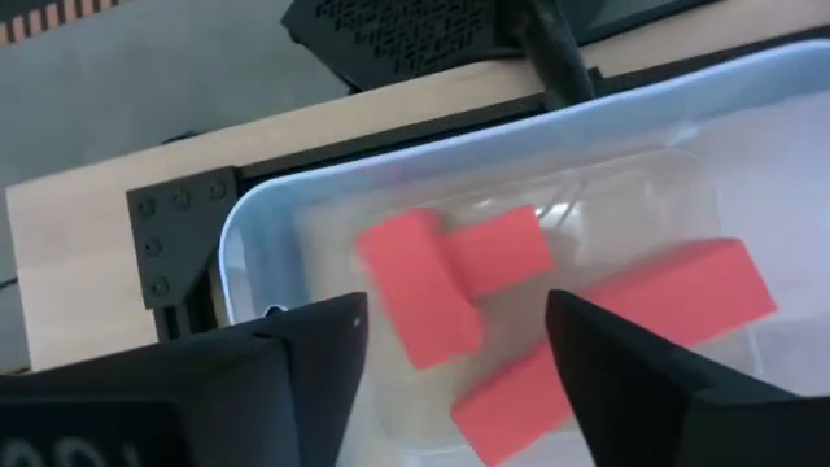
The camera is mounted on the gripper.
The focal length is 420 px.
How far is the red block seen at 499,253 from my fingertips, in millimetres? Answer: about 78 millimeters
